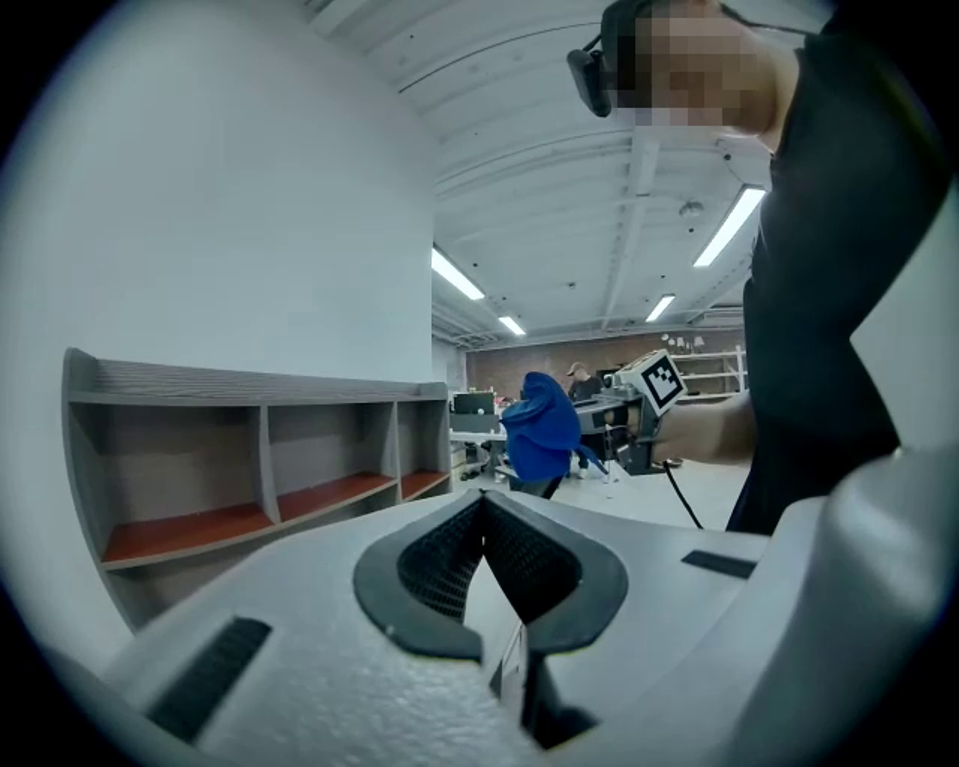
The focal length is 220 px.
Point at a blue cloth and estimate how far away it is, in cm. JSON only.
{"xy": [541, 424], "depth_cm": 26.6}
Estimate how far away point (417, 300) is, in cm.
87.8
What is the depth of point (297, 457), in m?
0.42
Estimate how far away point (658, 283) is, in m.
2.77
